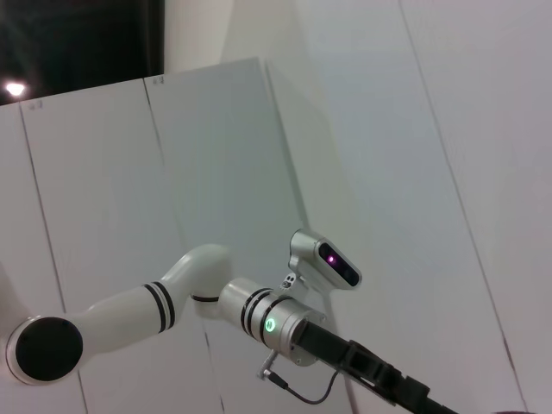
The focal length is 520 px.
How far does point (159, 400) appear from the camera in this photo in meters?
1.544

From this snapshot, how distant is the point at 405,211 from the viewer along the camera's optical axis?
0.954 metres

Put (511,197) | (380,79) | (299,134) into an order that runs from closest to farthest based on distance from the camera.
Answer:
(511,197) → (380,79) → (299,134)

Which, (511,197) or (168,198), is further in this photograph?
(168,198)

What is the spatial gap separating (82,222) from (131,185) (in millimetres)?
181

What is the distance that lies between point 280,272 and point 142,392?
534mm

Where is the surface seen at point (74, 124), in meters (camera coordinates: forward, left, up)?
(1.624, 0.639, 0.259)

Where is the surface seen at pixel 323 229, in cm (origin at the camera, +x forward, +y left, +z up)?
(138.5, -11.2, -5.7)

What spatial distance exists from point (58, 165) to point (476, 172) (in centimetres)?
128.7

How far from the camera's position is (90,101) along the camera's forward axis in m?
1.639

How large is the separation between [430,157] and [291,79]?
0.659 m

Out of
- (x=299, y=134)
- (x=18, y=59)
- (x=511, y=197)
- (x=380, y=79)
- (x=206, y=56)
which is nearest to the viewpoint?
(x=511, y=197)

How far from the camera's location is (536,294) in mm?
681

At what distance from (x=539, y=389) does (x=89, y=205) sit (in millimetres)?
1316

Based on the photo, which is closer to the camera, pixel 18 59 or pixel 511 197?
pixel 511 197

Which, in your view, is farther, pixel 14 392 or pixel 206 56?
pixel 206 56

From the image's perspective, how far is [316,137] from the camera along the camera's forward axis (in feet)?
4.315

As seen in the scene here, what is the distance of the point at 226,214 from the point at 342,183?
21.56 inches

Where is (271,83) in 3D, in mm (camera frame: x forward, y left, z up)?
(1631, 33, 391)

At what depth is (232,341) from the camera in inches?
62.64

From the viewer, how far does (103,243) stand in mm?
1595

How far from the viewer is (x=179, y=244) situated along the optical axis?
5.318 feet

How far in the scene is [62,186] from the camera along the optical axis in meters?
1.599
